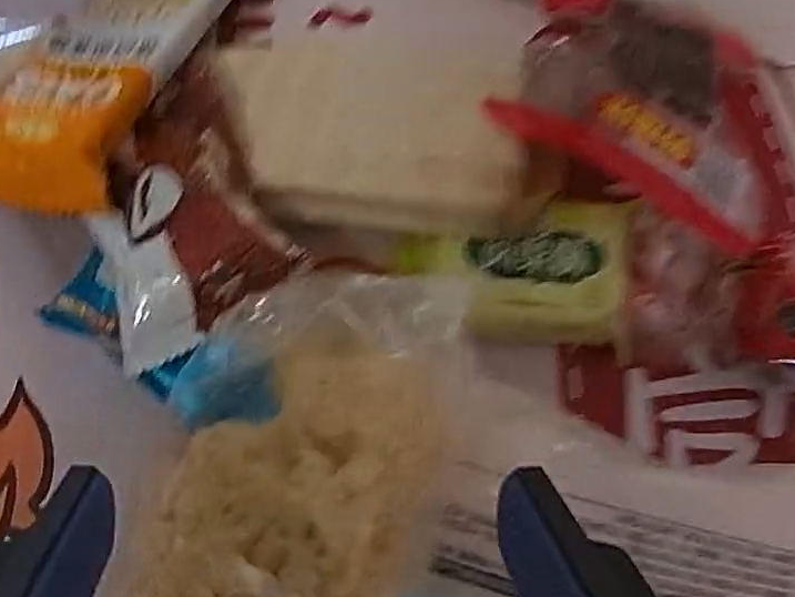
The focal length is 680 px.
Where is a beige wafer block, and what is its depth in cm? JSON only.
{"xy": [355, 132], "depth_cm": 17.5}
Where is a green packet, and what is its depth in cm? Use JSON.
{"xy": [552, 282], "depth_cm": 16.4}
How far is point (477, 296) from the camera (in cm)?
16.6
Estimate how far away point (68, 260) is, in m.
0.201
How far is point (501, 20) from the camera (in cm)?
20.6
